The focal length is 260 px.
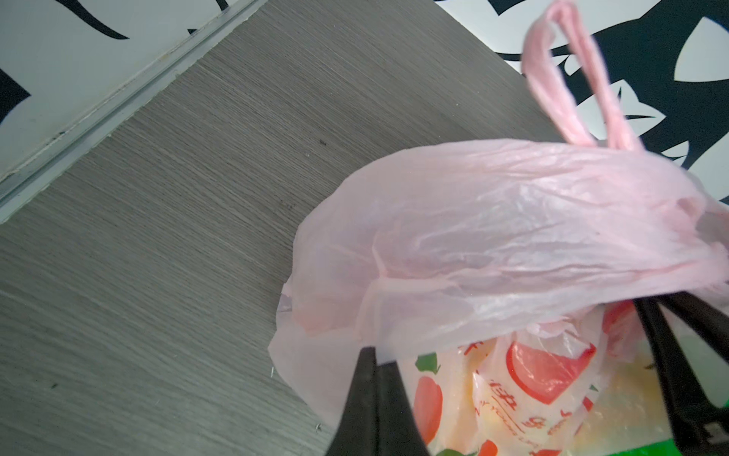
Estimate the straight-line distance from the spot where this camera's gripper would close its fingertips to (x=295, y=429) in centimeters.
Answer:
16.9

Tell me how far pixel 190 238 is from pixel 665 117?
0.728m

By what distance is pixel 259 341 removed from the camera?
21.5cm

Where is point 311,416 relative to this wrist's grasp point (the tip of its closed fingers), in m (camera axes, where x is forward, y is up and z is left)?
(0.118, -0.104, 0.051)

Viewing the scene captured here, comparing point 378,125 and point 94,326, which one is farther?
point 378,125

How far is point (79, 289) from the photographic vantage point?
18.8cm

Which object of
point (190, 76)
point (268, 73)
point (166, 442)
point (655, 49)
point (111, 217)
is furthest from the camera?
point (655, 49)

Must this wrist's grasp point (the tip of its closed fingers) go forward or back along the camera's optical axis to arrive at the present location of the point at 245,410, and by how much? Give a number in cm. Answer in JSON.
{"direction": "forward", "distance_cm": 10.5}

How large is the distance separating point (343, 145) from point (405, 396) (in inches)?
10.29

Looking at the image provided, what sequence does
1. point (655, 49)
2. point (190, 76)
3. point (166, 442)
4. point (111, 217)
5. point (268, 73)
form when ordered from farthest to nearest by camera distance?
point (655, 49), point (268, 73), point (190, 76), point (111, 217), point (166, 442)

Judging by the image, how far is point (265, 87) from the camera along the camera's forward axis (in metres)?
0.284

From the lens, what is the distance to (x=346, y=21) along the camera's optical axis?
351mm

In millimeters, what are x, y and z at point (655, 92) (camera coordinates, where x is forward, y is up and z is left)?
(424, 195, -470)

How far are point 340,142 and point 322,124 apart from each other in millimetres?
27

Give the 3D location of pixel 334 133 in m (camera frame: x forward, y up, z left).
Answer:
(0.296, 0.092, 0.046)

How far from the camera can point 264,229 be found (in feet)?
0.794

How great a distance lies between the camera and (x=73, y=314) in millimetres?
184

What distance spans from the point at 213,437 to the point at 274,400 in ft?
0.147

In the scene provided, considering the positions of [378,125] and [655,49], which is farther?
[655,49]

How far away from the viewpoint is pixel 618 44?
39.9cm

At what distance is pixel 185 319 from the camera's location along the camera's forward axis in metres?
0.203

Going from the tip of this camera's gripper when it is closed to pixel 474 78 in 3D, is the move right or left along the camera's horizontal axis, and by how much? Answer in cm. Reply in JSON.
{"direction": "right", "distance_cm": 16.0}

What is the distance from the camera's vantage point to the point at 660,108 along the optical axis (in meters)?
0.437

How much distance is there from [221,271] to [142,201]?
86mm

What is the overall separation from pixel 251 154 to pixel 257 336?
162 mm

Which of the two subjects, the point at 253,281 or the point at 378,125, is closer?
the point at 253,281

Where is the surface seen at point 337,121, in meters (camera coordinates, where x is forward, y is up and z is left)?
(0.302, 0.107, 0.044)
